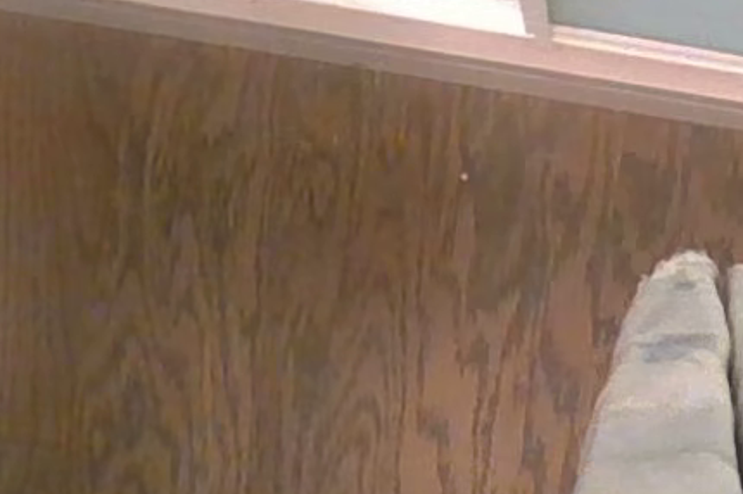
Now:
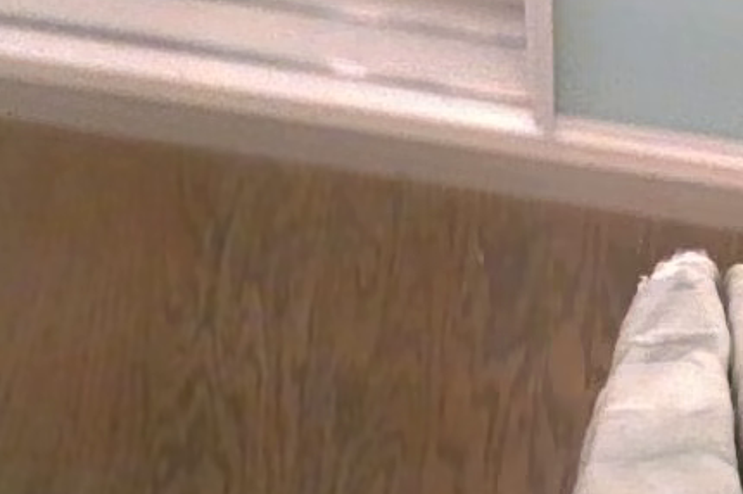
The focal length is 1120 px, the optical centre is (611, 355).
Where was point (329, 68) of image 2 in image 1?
out of view
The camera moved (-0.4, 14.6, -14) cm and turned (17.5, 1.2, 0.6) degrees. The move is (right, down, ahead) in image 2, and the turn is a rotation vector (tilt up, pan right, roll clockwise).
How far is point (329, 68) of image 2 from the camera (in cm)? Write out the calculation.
Match in image 1: out of view, so can't triangulate
Depth by eye ≈ 66.8 cm
